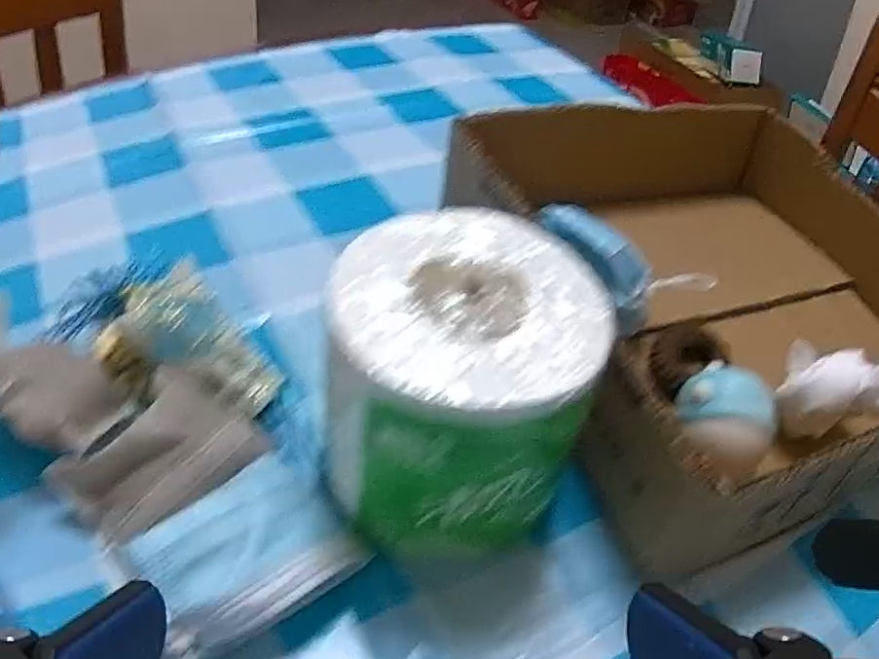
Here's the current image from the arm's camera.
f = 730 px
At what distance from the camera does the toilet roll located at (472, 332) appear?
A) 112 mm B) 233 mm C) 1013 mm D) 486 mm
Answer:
B
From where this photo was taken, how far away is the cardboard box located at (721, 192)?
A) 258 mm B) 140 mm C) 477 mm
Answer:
C
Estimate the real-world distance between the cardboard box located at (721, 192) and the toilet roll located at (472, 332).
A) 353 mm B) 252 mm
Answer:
A
